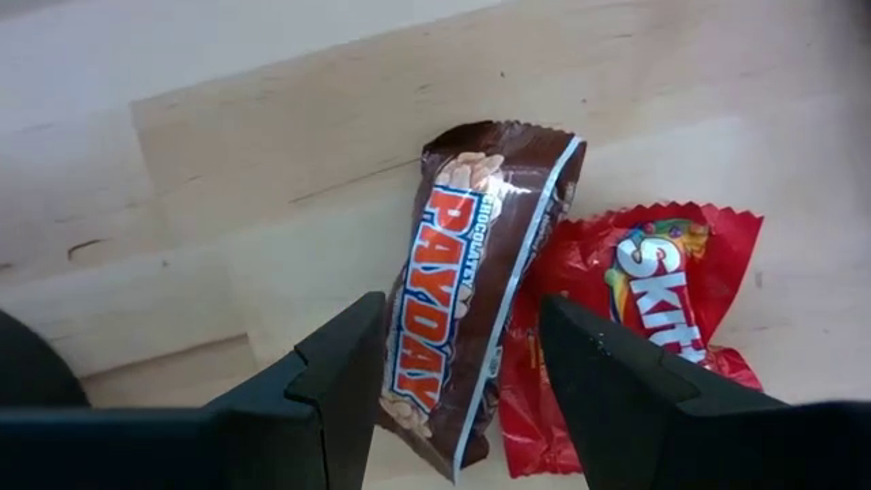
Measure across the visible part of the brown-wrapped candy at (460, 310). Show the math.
True size ≈ 9.3 cm
Opposite edges: (423, 452), (512, 121)
Size in pixels = √((512 − 423)² + (452 − 121)²) = 343 px
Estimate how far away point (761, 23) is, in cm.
11.9
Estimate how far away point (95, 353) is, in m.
0.143
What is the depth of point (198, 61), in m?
0.128
